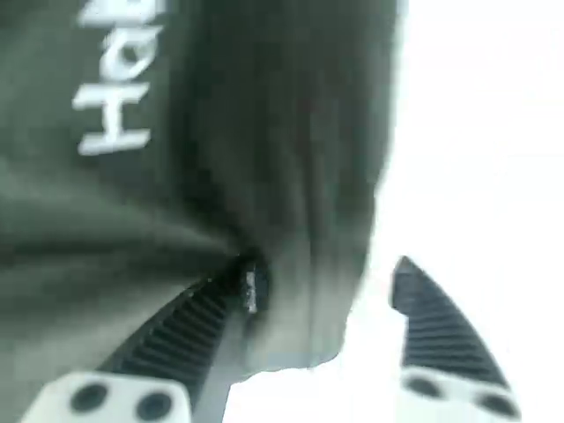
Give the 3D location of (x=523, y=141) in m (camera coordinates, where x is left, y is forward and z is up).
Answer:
(-0.125, 0.215, 0.038)

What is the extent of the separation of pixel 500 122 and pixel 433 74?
2.09 inches

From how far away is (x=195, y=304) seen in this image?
107 millimetres

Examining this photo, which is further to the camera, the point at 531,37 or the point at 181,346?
the point at 531,37

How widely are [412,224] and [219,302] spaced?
12.8 centimetres

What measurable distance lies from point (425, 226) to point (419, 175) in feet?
0.10

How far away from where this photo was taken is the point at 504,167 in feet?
0.71

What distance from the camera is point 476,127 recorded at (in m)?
0.20

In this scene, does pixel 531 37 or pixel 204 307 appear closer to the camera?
pixel 204 307

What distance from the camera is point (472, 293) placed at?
0.792 ft

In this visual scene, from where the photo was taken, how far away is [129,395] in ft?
0.24

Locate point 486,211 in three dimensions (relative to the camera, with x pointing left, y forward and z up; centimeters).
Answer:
(-11.0, 22.3, 0.0)

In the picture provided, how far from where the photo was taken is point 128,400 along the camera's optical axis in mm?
71

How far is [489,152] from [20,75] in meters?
0.21

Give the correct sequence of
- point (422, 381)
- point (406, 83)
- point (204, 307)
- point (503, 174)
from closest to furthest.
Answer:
point (422, 381)
point (204, 307)
point (406, 83)
point (503, 174)

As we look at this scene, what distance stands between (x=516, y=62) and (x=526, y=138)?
0.04m

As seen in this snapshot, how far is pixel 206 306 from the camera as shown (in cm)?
10.7

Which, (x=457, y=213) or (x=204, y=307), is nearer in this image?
(x=204, y=307)

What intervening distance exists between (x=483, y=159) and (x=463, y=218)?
33mm

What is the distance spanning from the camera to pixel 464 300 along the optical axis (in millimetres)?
241

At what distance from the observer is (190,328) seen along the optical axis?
0.323 ft

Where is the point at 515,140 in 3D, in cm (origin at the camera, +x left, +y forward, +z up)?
(-12.0, 21.2, 3.8)

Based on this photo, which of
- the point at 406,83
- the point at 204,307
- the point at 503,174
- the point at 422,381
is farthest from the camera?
the point at 503,174
